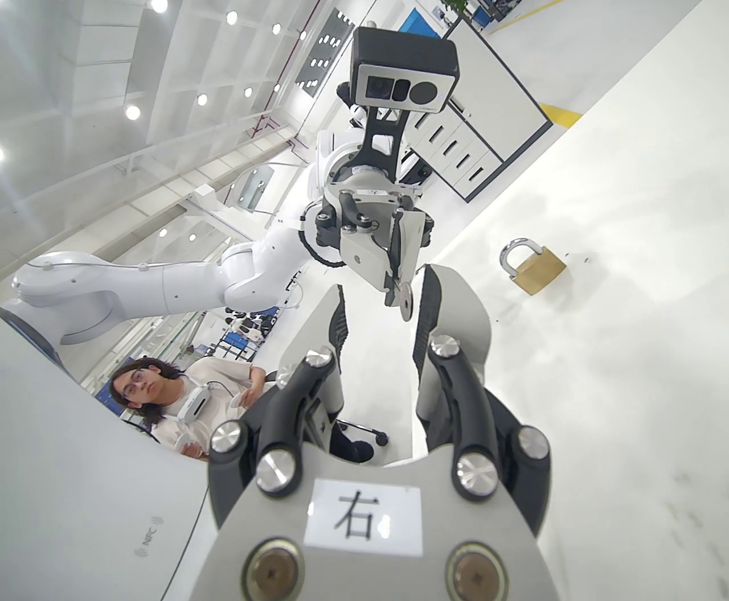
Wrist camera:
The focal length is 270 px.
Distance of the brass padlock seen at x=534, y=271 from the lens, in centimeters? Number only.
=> 27.1
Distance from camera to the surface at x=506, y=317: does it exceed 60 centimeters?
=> No.
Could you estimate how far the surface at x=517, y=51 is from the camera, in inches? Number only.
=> 121.3
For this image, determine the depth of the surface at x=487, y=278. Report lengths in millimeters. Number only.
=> 365
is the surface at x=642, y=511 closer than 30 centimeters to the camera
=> Yes.
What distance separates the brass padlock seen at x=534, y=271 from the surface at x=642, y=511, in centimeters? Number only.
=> 20.0
